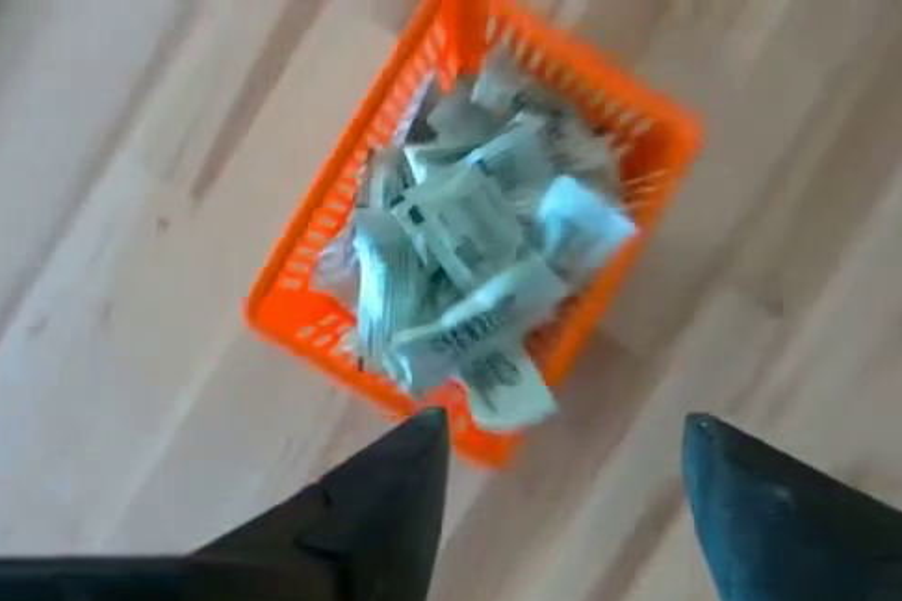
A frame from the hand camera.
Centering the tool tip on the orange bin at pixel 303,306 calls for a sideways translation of four inches left.
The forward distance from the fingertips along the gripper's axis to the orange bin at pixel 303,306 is five inches.
